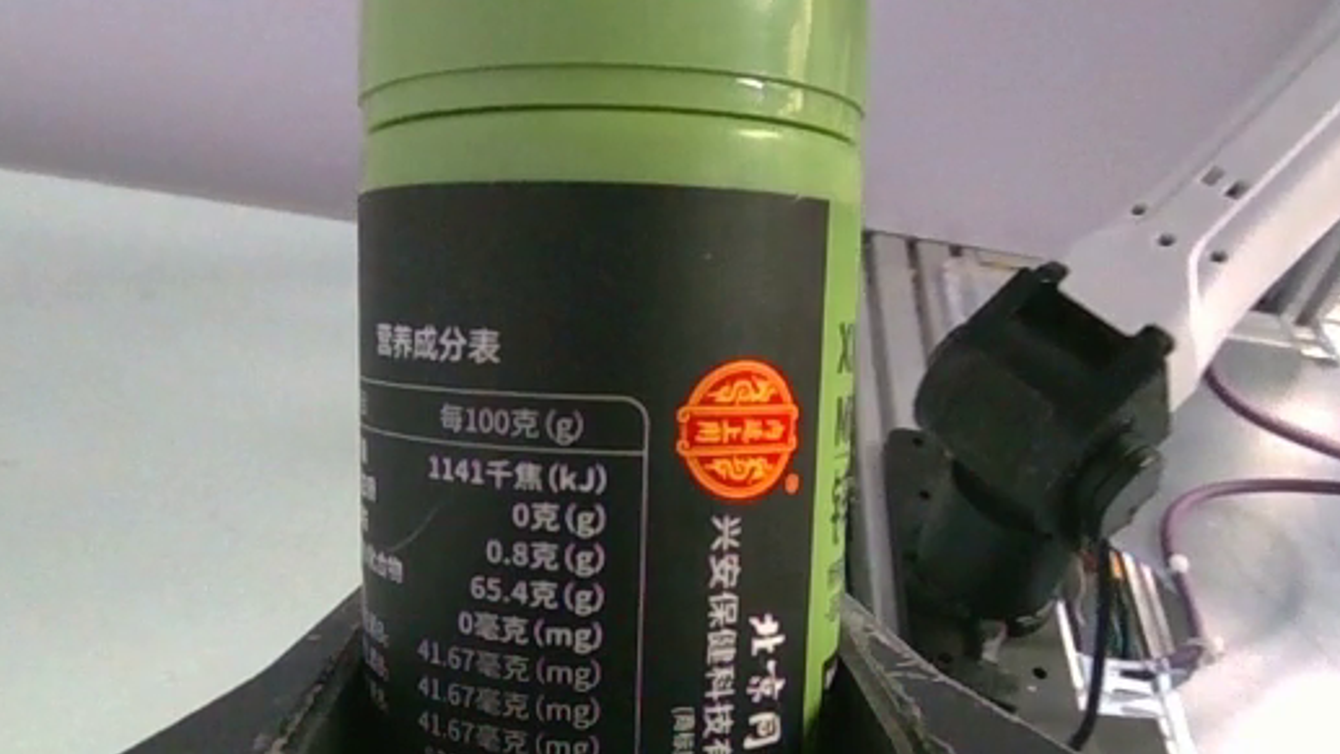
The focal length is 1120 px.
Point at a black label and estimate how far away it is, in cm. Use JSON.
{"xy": [589, 314], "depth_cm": 9.2}
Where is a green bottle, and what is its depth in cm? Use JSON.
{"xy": [612, 60], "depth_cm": 8.9}
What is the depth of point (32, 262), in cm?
61.3
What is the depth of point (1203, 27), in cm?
62.9
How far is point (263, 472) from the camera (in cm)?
51.3
